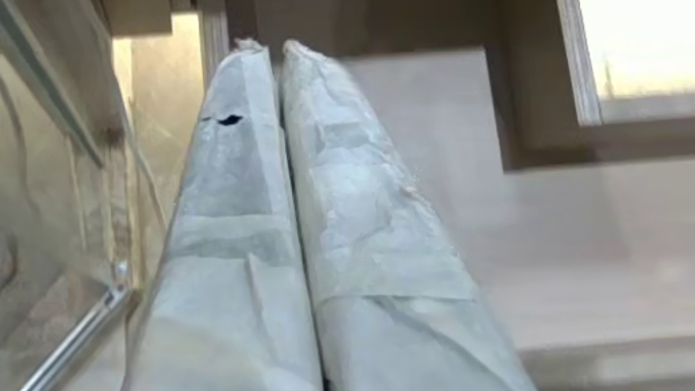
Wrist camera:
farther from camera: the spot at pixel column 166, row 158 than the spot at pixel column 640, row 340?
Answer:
yep
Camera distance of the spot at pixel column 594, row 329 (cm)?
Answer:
The spot at pixel column 594, row 329 sits 77.2 cm from the camera.
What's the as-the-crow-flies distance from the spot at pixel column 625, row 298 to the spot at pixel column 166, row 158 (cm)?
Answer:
A string stretched from the spot at pixel column 625, row 298 to the spot at pixel column 166, row 158 would measure 46.8 cm.
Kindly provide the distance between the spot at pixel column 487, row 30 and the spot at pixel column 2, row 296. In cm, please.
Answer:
The straight-line distance between the spot at pixel column 487, row 30 and the spot at pixel column 2, row 296 is 54.8 cm.
